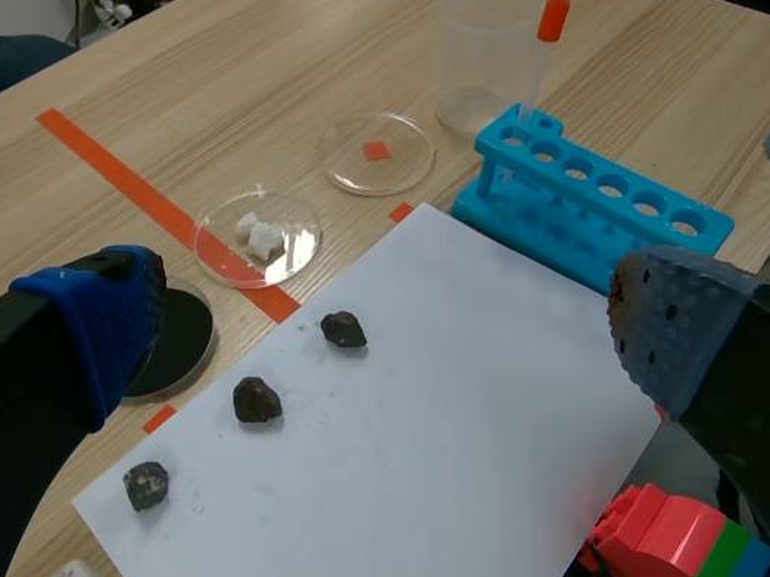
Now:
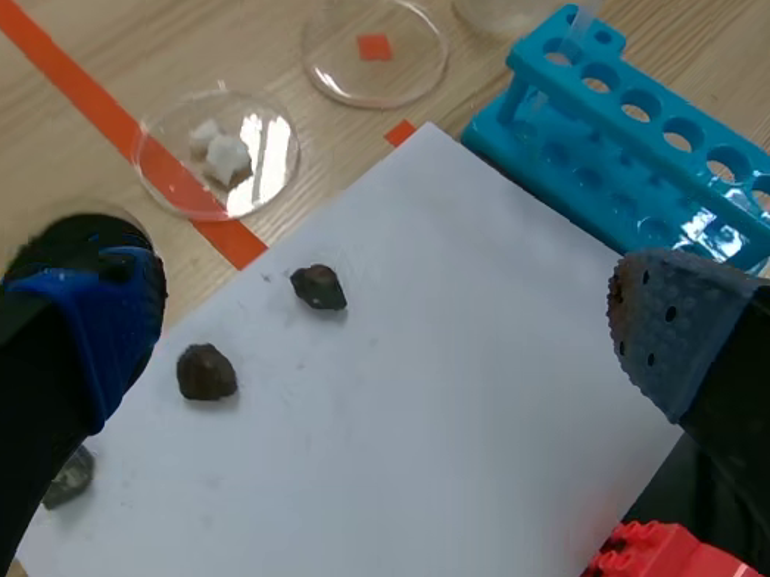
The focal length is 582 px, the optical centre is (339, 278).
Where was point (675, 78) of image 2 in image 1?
[619, 155]
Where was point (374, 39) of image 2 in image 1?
[375, 145]
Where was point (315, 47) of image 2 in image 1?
[330, 155]
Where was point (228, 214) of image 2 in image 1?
[268, 281]
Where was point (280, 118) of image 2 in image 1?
[305, 208]
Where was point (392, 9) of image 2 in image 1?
[388, 122]
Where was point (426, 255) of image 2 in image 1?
[429, 301]
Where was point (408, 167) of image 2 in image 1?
[409, 236]
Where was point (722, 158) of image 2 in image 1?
[645, 200]
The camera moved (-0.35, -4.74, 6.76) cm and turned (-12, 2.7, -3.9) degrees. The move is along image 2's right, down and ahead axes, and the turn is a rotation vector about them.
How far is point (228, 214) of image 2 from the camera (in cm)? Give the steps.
Same point in image 1: (268, 281)
Lens distortion: small
With the camera's turn undone = (268, 281) rotated by (12, -2.7, 3.9) degrees = (242, 151)
Disparity in y = 151 - 214 = -63 px
Pixels from centre = 151 - 278 = -127 px
Depth = (focal length * move down - pixels from centre * move ahead) / disparity = (582 * (-4.74) - (-127) * 6.76) / (-63) = (-2758.68 - (-858.52)) / (-63) = -1900.16 / (-63) = 30.2 cm
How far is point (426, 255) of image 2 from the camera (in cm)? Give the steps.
Same point in image 1: (429, 301)
Lens distortion: small
With the camera's turn undone = (429, 301) rotated by (12, -2.7, 3.9) degrees = (404, 184)
Disparity in y = 184 - 255 = -71 px
Pixels from centre = 184 - 278 = -94 px
Depth = (focal length * move down - pixels from centre * move ahead) / disparity = (582 * (-4.74) - (-94) * 6.76) / (-71) = (-2758.68 - (-635.44)) / (-71) = -2123.24 / (-71) = 29.9 cm
